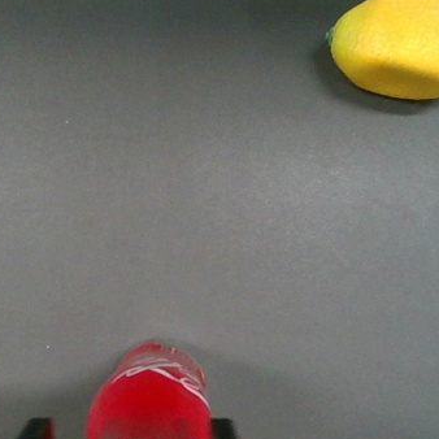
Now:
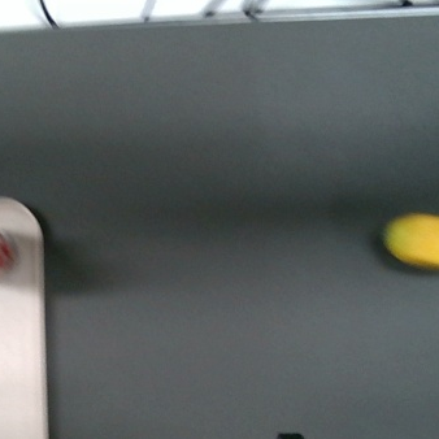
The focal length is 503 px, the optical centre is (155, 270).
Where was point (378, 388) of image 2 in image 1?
[315, 283]
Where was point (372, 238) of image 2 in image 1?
[312, 50]
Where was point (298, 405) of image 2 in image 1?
[186, 302]
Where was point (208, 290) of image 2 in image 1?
[58, 121]
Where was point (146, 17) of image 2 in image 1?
out of view
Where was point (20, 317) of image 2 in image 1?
out of view
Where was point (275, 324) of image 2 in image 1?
[158, 175]
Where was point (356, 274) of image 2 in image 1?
[287, 105]
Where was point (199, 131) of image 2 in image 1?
out of view
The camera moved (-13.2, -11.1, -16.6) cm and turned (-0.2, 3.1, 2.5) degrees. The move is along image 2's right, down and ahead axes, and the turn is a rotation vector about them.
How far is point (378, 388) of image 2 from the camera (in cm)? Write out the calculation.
In image 1: (315, 283)
Lens distortion: small
With the camera's turn undone = (315, 283) rotated by (0.2, -3.1, -2.5) degrees = (286, 275)
Parallax in y = 275 - 388 = -113 px
Pixels from centre = 275 - 270 = 5 px
Depth = (focal length × move down - pixels from centre × move ahead) / parallax = (503 × (-11.1) - 5 × (-16.6)) / (-113) = (-5583.3 - (-83)) / (-113) = -5500.3 / (-113) = 48.7 cm
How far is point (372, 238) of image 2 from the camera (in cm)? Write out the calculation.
In image 1: (312, 50)
Lens distortion: small
With the camera's turn undone = (312, 50) rotated by (0.2, -3.1, -2.5) degrees = (273, 45)
Parallax in y = 45 - 238 = -193 px
Pixels from centre = 45 - 270 = -225 px
Depth = (focal length × move down - pixels from centre × move ahead) / parallax = (503 × (-11.1) - (-225) × (-16.6)) / (-193) = (-5583.3 - 3735) / (-193) = -9318.3 / (-193) = 48.3 cm
